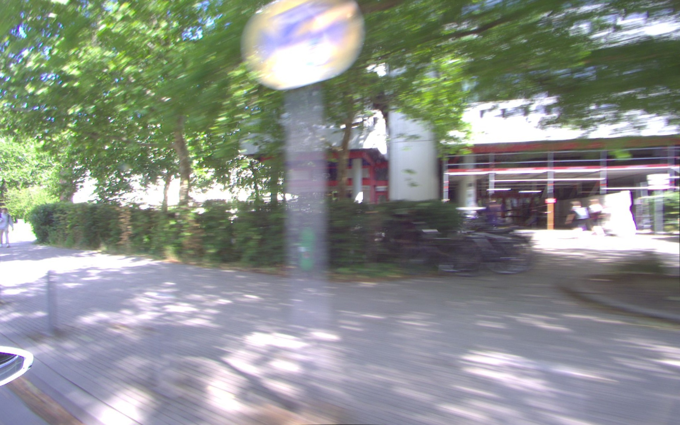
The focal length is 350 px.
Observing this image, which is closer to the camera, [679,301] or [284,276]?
[679,301]

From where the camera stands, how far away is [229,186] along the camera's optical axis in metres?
41.2

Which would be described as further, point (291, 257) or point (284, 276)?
point (291, 257)

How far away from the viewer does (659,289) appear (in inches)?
206

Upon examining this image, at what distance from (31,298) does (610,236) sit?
2048 centimetres

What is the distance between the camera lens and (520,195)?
31277mm

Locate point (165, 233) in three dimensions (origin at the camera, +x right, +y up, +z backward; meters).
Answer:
(-5.67, -0.46, -11.27)

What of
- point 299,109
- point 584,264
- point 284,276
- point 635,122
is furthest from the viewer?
point 584,264

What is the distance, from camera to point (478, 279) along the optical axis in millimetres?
7272

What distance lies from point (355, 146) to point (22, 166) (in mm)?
60478

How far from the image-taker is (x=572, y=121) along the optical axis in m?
4.86

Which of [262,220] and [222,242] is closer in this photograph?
[222,242]

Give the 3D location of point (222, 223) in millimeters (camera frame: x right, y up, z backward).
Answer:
(-3431, -120, -10123)

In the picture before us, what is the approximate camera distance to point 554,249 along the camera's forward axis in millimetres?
12358

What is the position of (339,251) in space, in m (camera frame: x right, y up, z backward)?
(-0.03, -0.77, -8.67)

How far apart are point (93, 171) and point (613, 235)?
113ft

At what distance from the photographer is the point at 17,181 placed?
52.7m

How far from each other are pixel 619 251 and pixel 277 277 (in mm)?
11226

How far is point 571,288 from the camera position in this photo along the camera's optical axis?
19.5 feet

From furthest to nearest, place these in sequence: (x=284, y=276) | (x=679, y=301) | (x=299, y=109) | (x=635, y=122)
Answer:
(x=635, y=122) > (x=284, y=276) > (x=679, y=301) > (x=299, y=109)

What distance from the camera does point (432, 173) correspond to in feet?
82.2

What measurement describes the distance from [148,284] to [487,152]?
762 inches

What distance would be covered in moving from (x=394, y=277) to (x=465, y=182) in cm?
1585
